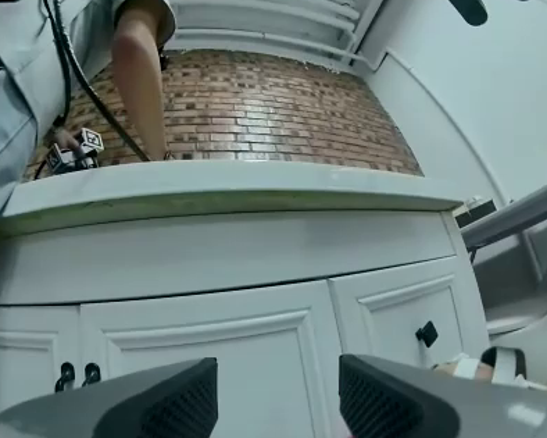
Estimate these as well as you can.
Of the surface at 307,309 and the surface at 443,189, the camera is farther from the surface at 443,189.
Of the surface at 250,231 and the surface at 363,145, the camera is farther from the surface at 363,145.
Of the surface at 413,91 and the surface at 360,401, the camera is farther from the surface at 413,91.
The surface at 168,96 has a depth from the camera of 1023 millimeters.
